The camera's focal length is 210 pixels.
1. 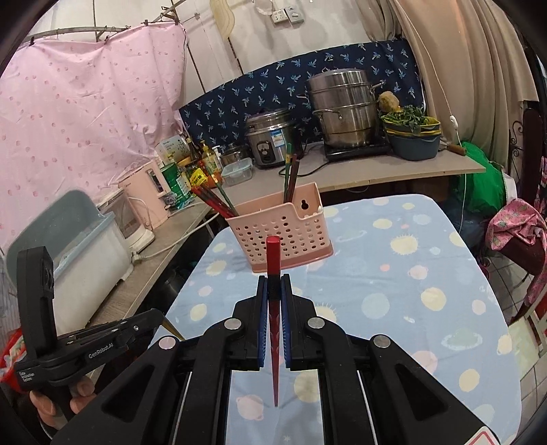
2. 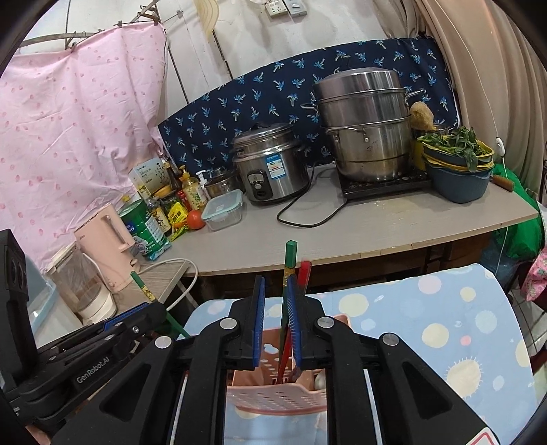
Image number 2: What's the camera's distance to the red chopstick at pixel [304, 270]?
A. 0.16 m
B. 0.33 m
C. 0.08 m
A

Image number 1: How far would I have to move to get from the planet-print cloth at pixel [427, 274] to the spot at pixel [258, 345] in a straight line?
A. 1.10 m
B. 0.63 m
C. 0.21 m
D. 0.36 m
D

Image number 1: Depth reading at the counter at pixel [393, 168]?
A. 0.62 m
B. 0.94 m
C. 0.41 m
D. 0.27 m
A

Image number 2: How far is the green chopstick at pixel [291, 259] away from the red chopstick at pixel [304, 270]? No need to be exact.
0.02 m

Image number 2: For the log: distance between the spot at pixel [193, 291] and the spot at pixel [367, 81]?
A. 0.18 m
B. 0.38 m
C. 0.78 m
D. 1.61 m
C

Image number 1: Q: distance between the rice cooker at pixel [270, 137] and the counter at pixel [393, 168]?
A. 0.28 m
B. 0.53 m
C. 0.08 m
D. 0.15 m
B

